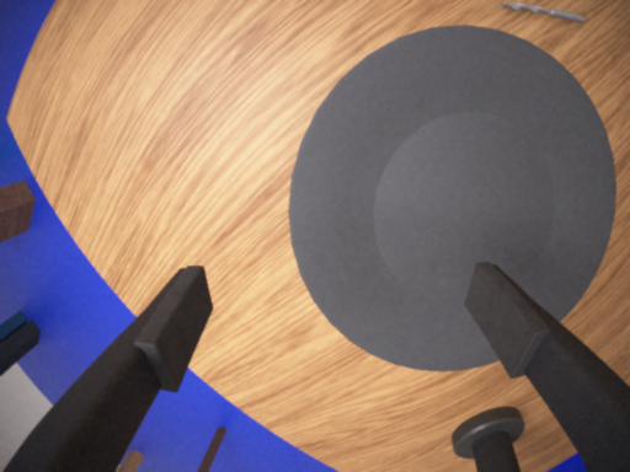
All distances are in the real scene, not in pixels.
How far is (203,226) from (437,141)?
0.175 metres

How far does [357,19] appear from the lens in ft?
0.484

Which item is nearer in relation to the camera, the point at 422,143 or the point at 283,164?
the point at 422,143

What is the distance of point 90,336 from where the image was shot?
1308mm

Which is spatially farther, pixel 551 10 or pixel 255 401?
pixel 255 401

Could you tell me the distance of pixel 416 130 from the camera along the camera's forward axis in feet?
0.537

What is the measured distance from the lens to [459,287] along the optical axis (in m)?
0.194

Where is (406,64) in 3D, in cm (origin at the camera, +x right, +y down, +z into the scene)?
(5.1, -9.5, 13.8)

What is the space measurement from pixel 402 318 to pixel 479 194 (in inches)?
4.05

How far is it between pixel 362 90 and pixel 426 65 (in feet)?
0.135

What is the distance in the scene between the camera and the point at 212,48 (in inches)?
6.51

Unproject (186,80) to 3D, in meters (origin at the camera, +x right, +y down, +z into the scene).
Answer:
(-0.092, -0.111, 0.176)

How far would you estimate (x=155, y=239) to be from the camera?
224 mm

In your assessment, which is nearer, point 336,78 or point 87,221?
point 336,78

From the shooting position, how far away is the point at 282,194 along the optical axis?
0.195 m

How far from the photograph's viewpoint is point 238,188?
198mm

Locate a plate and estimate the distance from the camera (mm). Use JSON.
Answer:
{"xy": [448, 192], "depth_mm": 173}

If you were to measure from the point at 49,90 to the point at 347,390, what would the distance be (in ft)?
1.427
